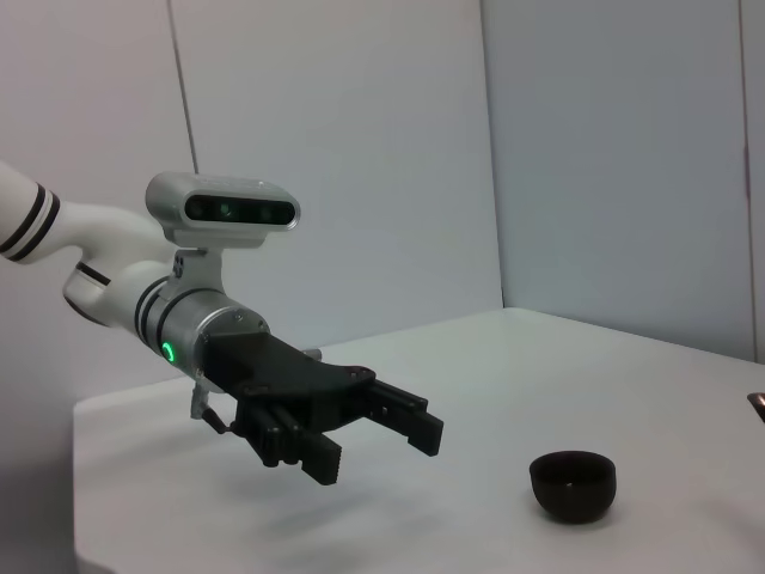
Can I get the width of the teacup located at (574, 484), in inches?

Something like 1.9 inches.

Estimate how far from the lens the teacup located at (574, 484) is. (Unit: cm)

It's 46.0 centimeters away.

